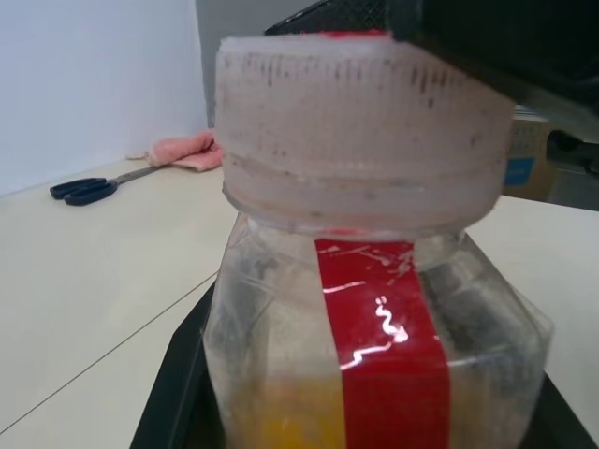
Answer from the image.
[request] When you look at this picture and think about how far things are from the camera, which would you say is nearer, the spot at (180, 172) or the spot at (29, 399)?
[reply] spot at (29, 399)
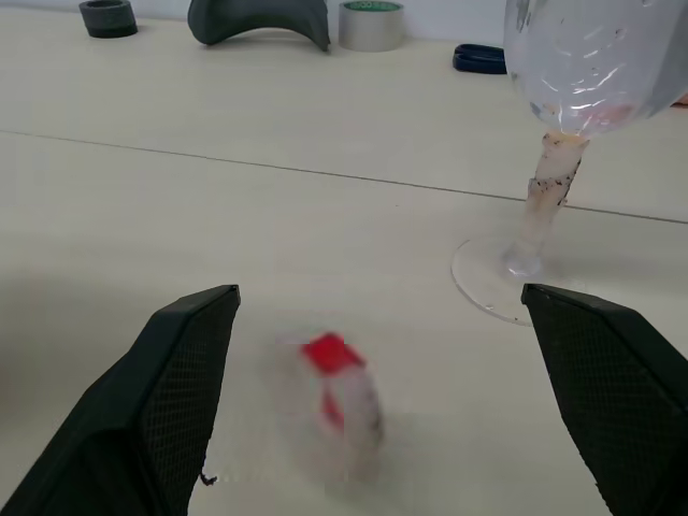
[request] When you look at this picture and think about how far things are from the camera, which would you say is nearer, the spot at (602, 420) or the spot at (548, 310)?
[reply] spot at (602, 420)
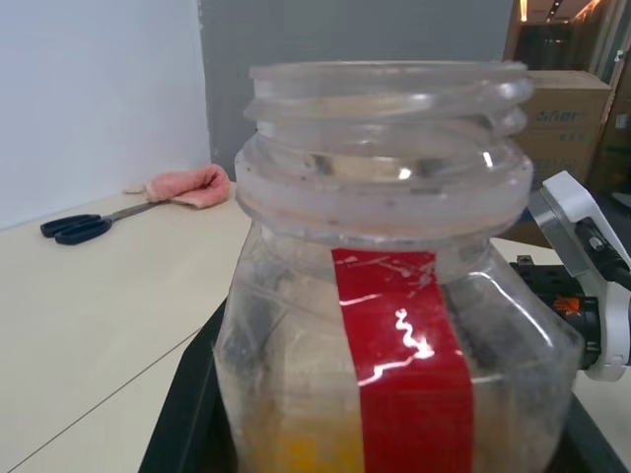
[request] When you look at this picture and think about how far things are from the camera, which would you say is nearer, the spot at (588, 209) or the spot at (197, 91)?
[reply] spot at (588, 209)
